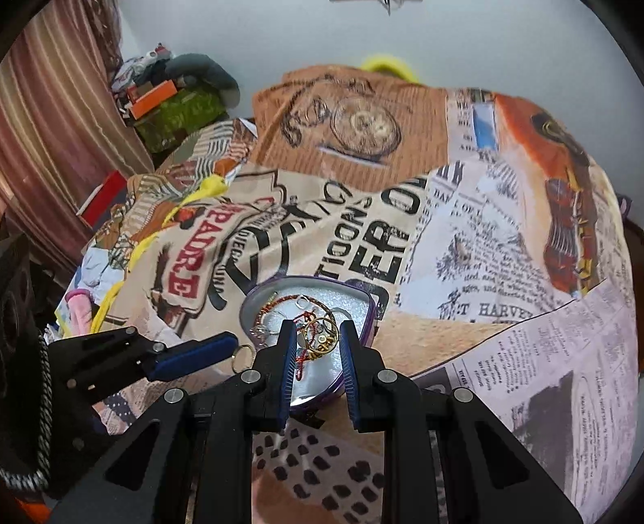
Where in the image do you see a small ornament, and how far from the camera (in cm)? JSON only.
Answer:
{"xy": [320, 333], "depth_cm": 17.2}

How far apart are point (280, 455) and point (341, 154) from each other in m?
0.399

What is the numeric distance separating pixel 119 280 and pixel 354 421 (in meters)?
0.697

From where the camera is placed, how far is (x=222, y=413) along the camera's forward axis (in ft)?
0.194

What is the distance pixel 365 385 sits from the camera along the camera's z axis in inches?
2.99

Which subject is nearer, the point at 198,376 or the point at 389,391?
the point at 389,391

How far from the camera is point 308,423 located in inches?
5.90

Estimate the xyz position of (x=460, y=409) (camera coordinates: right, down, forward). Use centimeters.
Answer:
(4.2, 4.4, 5.7)

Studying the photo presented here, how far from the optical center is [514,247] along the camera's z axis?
20.5 centimetres

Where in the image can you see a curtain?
[45, 120]

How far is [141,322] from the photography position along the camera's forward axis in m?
0.236

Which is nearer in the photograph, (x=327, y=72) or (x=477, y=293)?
(x=477, y=293)

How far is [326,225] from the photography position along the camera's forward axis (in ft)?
0.779

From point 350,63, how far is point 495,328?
1294 mm

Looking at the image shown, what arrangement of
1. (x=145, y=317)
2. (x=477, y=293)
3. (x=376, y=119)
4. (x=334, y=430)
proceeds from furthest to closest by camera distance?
(x=376, y=119) → (x=145, y=317) → (x=477, y=293) → (x=334, y=430)

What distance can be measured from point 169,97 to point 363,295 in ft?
4.852

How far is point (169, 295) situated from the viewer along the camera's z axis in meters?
0.234

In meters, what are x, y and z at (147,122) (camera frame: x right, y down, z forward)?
(-1.019, -0.833, 1.042)

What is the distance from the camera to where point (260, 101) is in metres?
0.420
